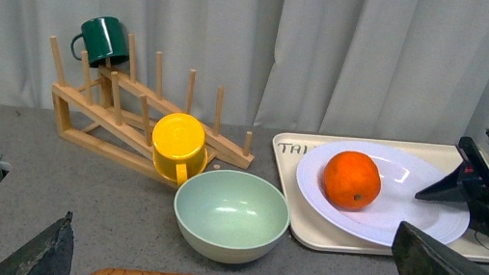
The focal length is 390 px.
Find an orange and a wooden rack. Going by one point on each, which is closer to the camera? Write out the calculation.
Orange: at (352, 181), depth ~ 51.3 cm
Wooden rack: at (221, 151), depth ~ 63.2 cm
Depths: 51.3 < 63.2
Answer: orange
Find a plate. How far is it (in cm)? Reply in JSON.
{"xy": [405, 174], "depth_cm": 63.0}
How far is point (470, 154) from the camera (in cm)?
47.1
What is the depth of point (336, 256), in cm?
48.5
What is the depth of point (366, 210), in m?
0.56
